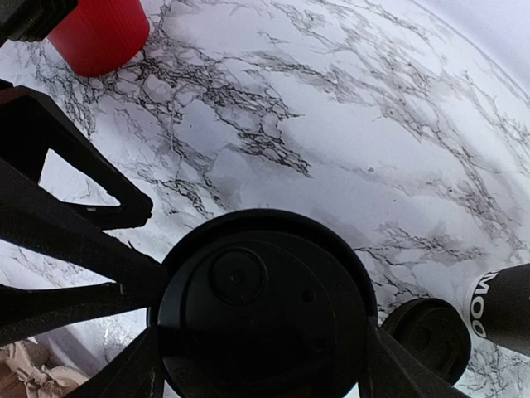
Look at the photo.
How much does the wrist need to advance for the fingertips to be even with the red cup seen at (103, 32)?
A) 10 cm
B) 3 cm
C) 5 cm
D) 20 cm
Answer: D
Could you tell me the side and height adjustment to line the gripper up with the red cup seen at (103, 32)?
A) left by 15 cm / down by 13 cm
B) right by 15 cm / up by 13 cm
C) left by 15 cm / up by 13 cm
D) right by 15 cm / down by 13 cm
Answer: C
